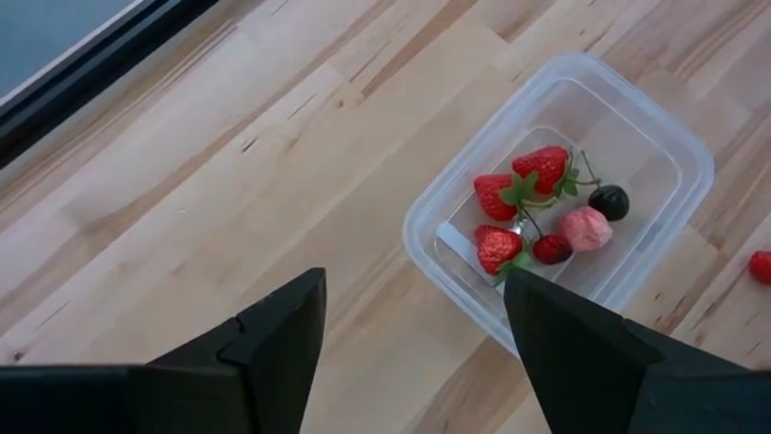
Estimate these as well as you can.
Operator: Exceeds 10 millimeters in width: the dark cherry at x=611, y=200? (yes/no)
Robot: Yes
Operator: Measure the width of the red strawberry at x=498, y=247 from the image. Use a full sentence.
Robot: The estimated width of the red strawberry at x=498, y=247 is 27 millimeters.
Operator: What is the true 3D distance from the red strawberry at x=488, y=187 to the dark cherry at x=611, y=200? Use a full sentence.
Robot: The estimated distance from the dark cherry at x=611, y=200 to the red strawberry at x=488, y=187 is 83 millimeters.
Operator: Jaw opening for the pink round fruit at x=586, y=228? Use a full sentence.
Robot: A grasp on the pink round fruit at x=586, y=228 requires a jaw opening of about 27 millimeters.
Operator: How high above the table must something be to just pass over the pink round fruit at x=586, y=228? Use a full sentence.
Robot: Measured up from the table, the highest point of the pink round fruit at x=586, y=228 is at 25 millimeters.
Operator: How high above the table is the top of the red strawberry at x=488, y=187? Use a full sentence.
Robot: The top of the red strawberry at x=488, y=187 is 26 millimeters above the table.
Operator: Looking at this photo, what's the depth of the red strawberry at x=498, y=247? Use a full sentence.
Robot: The camera is separated from the red strawberry at x=498, y=247 by 244 millimeters.
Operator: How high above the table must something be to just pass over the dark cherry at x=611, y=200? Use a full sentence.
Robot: Measured up from the table, the highest point of the dark cherry at x=611, y=200 is at 23 millimeters.
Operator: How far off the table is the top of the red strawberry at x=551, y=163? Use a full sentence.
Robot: Measured up from the table, the highest point of the red strawberry at x=551, y=163 is at 31 millimeters.
